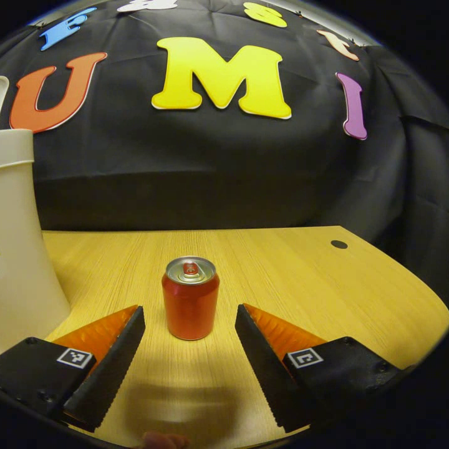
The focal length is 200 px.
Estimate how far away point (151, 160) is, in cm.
42.2
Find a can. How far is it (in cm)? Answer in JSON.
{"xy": [190, 299], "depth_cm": 17.5}
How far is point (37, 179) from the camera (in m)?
0.391
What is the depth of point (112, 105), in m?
0.354
